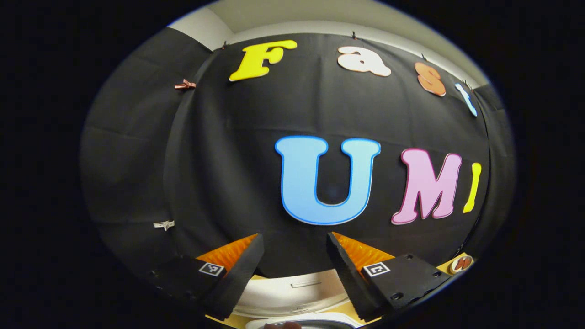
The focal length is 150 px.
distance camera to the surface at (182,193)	48.7cm.
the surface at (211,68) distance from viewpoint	52.2cm.
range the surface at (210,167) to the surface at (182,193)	21.5cm.
